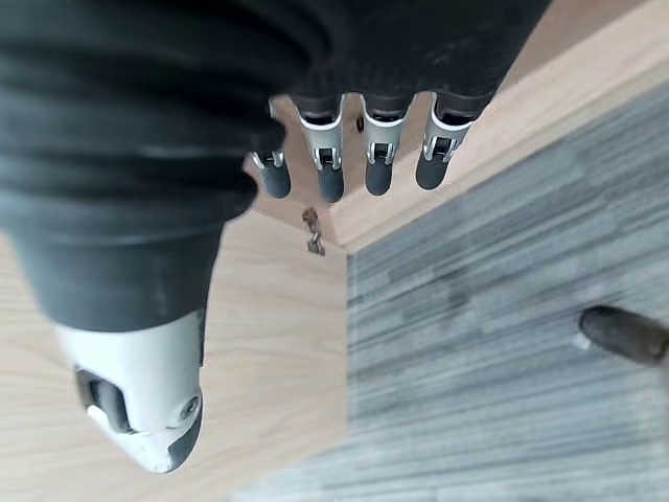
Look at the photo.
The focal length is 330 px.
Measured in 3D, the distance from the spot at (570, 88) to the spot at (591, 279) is 30 cm.
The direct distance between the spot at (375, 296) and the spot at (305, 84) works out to 69 cm.
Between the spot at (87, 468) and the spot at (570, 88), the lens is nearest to the spot at (87, 468).
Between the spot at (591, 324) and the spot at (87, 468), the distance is 67 cm.
